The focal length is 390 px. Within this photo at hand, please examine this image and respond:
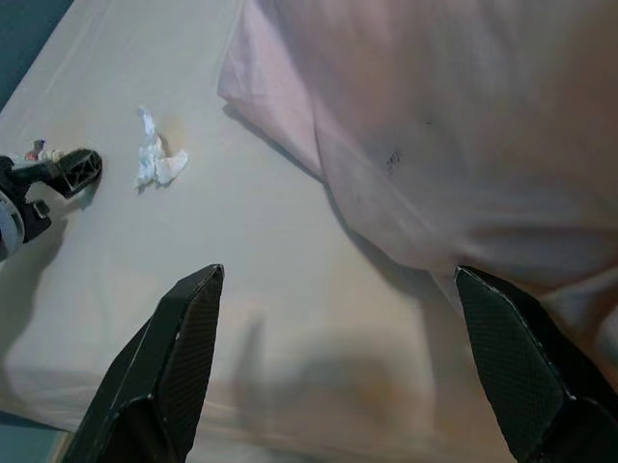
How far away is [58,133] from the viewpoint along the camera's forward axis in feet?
1.40

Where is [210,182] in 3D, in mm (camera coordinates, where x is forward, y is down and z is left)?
(273, -30, 69)

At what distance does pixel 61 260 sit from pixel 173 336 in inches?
11.22

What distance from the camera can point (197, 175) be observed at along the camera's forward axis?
283mm

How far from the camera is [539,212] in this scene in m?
0.09

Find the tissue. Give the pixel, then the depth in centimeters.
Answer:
[154, 160], 29.6 centimeters

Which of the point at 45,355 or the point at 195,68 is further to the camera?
the point at 195,68

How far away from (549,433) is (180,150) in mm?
296

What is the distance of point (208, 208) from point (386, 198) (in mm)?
143

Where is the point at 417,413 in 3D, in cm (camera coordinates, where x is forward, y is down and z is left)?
(15.2, 7.3, -4.2)

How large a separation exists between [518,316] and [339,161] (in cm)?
12.9

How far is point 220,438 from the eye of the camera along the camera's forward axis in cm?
21.5

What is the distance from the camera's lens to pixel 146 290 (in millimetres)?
249

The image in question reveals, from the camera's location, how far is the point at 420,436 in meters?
0.15

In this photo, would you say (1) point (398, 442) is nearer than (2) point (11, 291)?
Yes

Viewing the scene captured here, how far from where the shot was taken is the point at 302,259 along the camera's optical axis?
0.21 meters

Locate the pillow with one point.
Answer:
(435, 124)

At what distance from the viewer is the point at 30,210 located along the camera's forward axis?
0.29 meters
